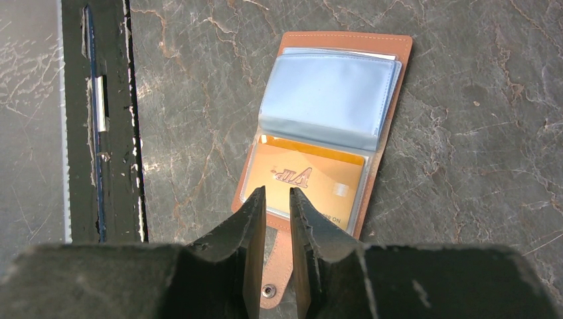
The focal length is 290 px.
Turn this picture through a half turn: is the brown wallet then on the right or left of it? left
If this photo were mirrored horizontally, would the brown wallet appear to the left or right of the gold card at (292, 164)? left
